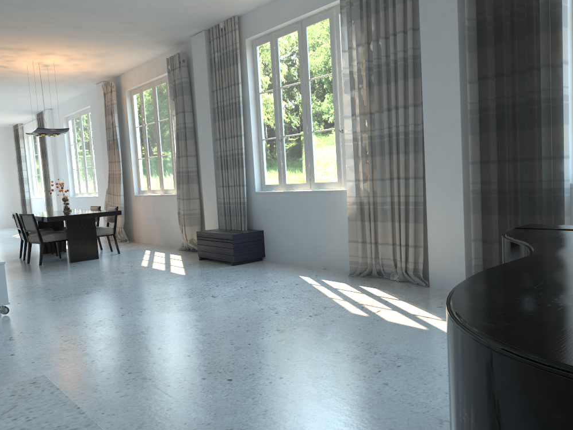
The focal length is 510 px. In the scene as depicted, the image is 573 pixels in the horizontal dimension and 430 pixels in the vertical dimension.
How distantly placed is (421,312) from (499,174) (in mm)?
1275

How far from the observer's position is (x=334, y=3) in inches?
216

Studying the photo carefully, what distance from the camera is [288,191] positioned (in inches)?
249

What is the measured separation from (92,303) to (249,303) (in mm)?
1585

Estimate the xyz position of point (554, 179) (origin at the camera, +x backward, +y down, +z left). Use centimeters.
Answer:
(-384, -27, -203)

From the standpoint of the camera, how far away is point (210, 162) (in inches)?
292

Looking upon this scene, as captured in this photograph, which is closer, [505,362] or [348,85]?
[505,362]

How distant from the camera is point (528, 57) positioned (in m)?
3.82

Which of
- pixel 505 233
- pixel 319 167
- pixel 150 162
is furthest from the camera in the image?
pixel 150 162

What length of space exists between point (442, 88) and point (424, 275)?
5.70 feet

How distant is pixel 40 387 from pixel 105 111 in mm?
9011

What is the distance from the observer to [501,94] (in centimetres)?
400

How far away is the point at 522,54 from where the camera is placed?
3967 mm

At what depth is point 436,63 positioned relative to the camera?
4438 mm

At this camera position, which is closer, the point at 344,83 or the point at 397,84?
the point at 397,84

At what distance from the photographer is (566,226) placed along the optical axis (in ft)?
6.92

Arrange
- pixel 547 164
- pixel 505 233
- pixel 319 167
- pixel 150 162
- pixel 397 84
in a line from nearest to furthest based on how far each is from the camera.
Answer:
pixel 505 233 < pixel 547 164 < pixel 397 84 < pixel 319 167 < pixel 150 162

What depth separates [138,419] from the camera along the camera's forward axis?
240 centimetres

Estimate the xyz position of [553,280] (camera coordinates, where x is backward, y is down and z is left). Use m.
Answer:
(-1.16, 0.15, -0.61)

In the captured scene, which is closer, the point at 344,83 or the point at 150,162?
the point at 344,83

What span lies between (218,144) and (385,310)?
13.3 ft

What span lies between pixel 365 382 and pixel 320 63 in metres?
4.11

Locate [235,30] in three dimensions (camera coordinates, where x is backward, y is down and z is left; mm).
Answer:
(-6758, -2425, 671)
